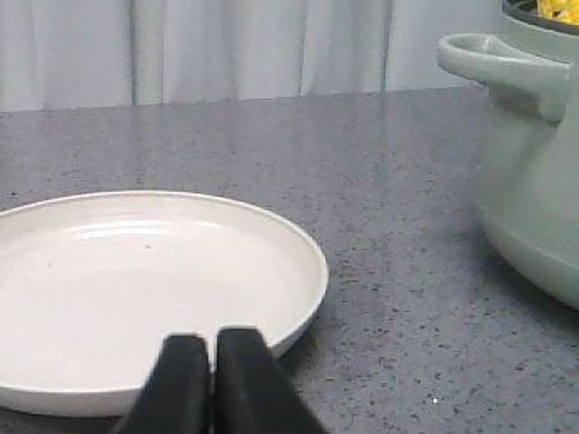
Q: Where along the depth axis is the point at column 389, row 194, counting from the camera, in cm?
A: 55.5
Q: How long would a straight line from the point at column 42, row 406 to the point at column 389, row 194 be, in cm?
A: 31.1
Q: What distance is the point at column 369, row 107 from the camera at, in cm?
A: 76.4
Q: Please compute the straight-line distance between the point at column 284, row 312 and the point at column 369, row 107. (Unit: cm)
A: 41.8
